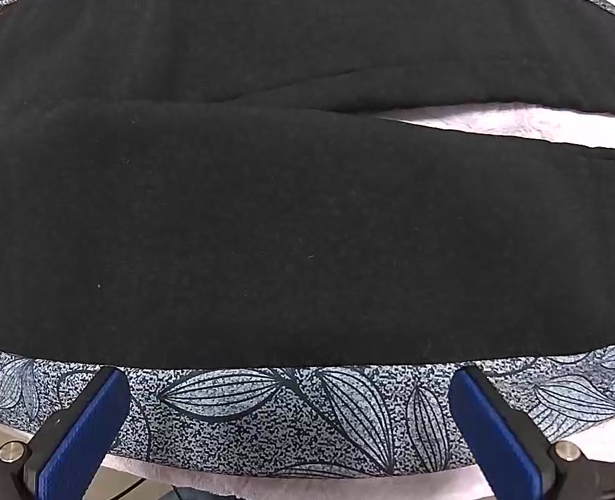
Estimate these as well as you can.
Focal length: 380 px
Query: Need depth of pixel <502, 206> from the camera. Give it in mm. No need to be exact.
Result: about 134 mm
Query: Pixel <106, 430> closer than pixel <182, 220>?
Result: yep
Query: Estimate the distance from the camera to pixel <462, 466>. Give it in mm. No need to be exact.
Result: about 124 mm
Query: in the picture how much farther away pixel <477, 120> is than pixel <574, 316>
Give it in mm. No need to be exact.
Result: about 27 mm
Query: distance pixel <502, 206> and pixel <574, 316>
Give it in mm. No need to be exact.
Result: about 59 mm
